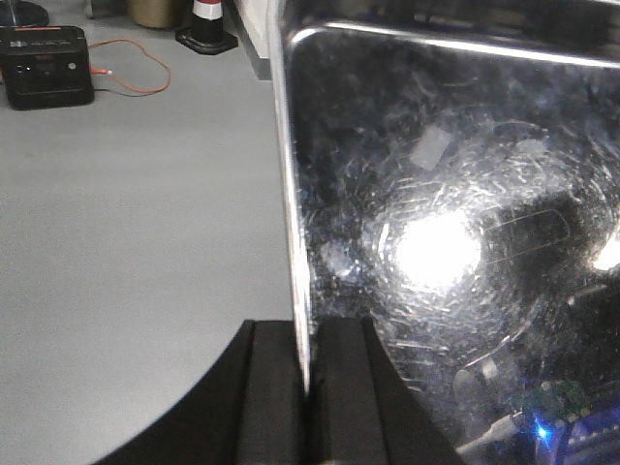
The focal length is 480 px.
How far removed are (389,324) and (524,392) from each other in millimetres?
59

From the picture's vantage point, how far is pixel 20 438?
3.607 feet

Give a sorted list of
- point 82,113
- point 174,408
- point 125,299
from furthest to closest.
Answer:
point 82,113
point 125,299
point 174,408

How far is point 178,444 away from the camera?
0.246ft

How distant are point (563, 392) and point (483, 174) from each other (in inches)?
3.42

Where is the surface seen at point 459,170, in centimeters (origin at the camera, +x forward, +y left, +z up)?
(18.0, -6.1, 1.5)

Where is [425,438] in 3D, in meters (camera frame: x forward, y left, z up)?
(0.079, -0.021, -0.037)

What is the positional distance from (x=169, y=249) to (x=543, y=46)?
1492 millimetres

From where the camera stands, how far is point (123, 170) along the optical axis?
169.3 cm

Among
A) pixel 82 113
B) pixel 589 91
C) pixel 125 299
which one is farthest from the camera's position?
pixel 82 113

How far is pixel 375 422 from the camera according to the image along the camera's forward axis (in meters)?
0.08

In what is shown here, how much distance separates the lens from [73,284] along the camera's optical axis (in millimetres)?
1446

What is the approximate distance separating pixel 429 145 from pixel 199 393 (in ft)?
0.42

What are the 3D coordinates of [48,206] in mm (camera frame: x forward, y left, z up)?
(1623, 844, 16)

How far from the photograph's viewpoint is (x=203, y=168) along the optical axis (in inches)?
70.28

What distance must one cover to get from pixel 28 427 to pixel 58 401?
8.7cm

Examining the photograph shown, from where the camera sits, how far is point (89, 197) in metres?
1.62

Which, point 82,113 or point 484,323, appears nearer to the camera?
point 484,323

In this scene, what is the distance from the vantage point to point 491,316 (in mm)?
169

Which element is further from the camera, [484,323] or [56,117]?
[56,117]

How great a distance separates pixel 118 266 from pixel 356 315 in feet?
4.87

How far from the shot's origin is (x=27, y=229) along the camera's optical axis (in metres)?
1.60

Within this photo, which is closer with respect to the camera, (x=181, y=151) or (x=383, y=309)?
(x=383, y=309)
